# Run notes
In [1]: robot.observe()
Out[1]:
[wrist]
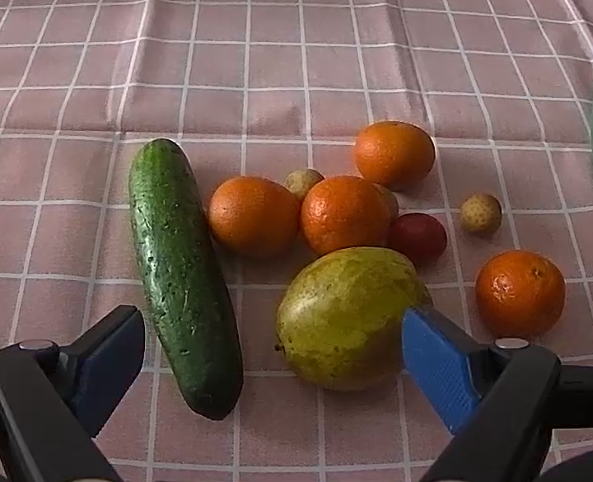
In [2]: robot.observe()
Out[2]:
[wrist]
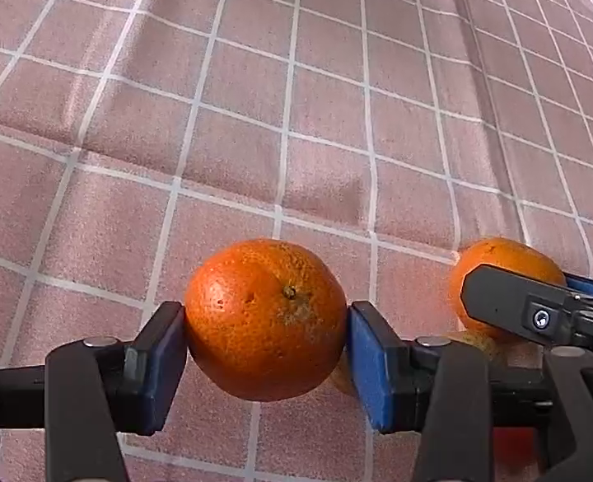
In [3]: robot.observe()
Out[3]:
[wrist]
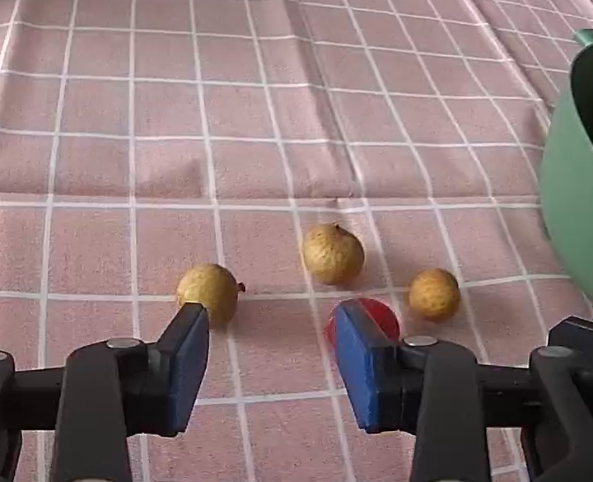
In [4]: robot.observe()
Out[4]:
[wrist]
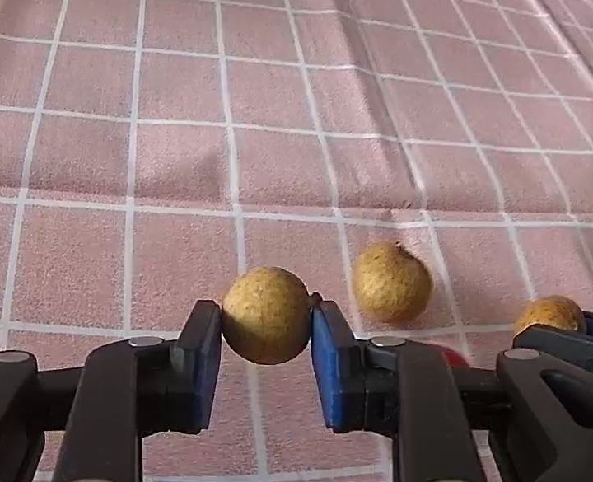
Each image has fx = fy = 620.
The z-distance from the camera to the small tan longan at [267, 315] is 140 mm.
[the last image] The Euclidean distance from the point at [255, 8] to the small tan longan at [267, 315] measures 209 mm.
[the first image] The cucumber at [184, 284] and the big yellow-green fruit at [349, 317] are 76 mm apart.
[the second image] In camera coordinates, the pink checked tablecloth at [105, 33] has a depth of 243 mm.
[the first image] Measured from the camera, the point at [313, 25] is 418 mm away.
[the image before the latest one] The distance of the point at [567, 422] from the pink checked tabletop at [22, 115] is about 288 mm.
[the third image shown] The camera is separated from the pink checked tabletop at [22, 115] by 286 mm.
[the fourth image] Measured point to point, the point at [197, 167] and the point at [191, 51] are 72 mm apart.
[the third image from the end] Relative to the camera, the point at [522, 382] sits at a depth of 97 mm.
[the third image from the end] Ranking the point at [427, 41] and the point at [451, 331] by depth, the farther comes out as the point at [427, 41].
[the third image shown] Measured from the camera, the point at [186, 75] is 334 mm away.
